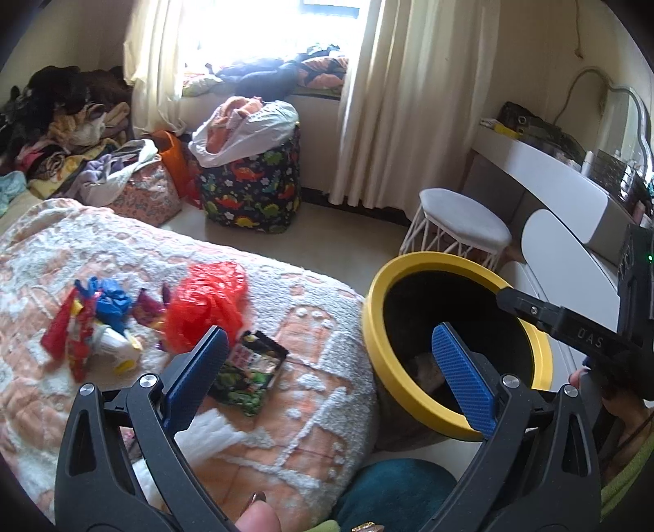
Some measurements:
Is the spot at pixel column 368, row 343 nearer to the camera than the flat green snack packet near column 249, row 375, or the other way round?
the flat green snack packet near column 249, row 375
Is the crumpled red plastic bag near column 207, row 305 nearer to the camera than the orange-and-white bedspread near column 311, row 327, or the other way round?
the crumpled red plastic bag
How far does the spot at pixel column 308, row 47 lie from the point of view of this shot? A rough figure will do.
about 112 cm
